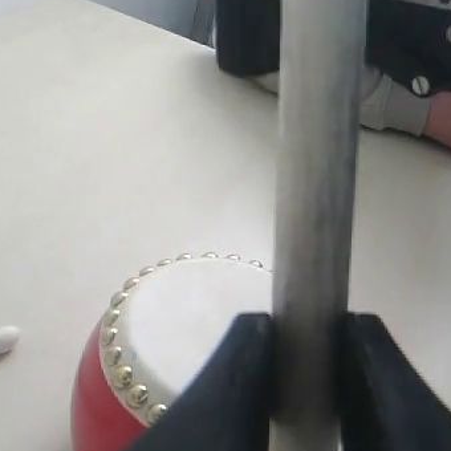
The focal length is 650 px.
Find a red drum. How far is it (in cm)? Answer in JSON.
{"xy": [169, 337], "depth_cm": 30.6}
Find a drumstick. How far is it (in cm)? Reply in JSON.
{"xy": [319, 97], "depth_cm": 10.9}
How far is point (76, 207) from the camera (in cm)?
52.8
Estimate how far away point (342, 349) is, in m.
0.111
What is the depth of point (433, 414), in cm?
8.3
